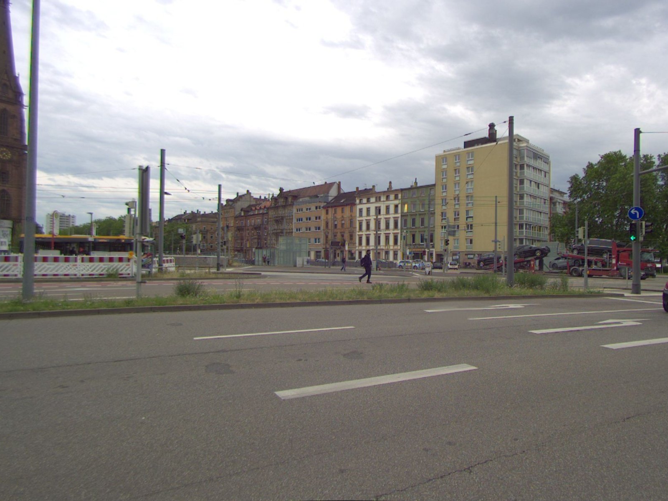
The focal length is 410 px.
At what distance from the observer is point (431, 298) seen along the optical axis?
1263cm

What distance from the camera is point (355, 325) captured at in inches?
315

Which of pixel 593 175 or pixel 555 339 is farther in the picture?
pixel 593 175

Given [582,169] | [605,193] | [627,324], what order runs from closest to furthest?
[627,324] < [605,193] < [582,169]

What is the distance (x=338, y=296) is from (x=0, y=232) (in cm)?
2112

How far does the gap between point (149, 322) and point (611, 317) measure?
34.4ft

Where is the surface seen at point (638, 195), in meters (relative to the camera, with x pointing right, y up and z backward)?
(48.86, 8.42, -64.38)

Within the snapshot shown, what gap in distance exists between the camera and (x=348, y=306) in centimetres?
1048

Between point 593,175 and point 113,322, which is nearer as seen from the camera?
point 113,322

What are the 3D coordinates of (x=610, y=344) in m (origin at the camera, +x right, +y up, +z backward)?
(4.76, -1.55, -6.91)

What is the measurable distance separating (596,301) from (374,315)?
8654 mm

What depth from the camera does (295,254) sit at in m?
58.1

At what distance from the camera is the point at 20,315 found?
805 cm

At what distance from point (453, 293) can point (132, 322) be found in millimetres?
9351

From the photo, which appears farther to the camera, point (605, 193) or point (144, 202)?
point (605, 193)

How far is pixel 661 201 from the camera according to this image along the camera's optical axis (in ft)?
229

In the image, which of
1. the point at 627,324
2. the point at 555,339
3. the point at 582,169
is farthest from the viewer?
the point at 582,169

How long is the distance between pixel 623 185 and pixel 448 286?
61483 mm

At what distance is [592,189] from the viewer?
7045cm

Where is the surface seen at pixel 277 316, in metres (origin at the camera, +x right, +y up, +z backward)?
(-1.20, -1.34, -8.70)

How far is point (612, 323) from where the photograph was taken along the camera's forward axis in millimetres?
8836

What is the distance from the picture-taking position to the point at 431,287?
14.9 m

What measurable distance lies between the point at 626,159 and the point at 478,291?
74.2 m
